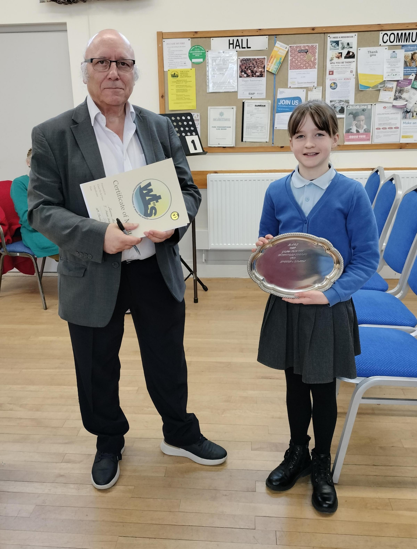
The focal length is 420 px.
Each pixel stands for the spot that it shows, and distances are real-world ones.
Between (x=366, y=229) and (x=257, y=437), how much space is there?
105 cm

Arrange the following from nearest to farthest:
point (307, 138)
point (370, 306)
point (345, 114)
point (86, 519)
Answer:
1. point (307, 138)
2. point (86, 519)
3. point (370, 306)
4. point (345, 114)

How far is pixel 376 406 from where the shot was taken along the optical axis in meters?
2.03

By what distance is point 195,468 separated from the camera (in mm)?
1673

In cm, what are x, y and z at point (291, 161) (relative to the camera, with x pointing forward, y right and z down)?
(363, 71, -97)

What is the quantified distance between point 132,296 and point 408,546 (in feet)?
3.90

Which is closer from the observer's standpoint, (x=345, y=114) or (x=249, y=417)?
(x=249, y=417)

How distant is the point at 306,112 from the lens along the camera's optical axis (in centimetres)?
121

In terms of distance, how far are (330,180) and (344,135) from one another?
2.51 metres

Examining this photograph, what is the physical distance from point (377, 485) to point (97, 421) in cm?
107

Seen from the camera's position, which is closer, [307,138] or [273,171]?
[307,138]

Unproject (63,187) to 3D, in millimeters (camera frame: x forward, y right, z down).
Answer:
(1333, -457, -275)

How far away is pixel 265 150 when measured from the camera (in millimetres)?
3602

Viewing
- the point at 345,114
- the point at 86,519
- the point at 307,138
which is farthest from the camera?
the point at 345,114

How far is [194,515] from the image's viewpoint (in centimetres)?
145

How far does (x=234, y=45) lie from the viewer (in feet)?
11.2

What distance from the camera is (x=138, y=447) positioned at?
5.89 feet

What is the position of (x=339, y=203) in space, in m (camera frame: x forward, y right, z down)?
(1.24, 0.38, -0.21)

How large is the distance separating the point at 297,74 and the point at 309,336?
280cm

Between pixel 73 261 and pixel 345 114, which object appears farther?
pixel 345 114

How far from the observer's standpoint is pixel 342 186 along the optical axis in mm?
1245

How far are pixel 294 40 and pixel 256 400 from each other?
283 centimetres

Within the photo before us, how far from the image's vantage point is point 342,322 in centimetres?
132
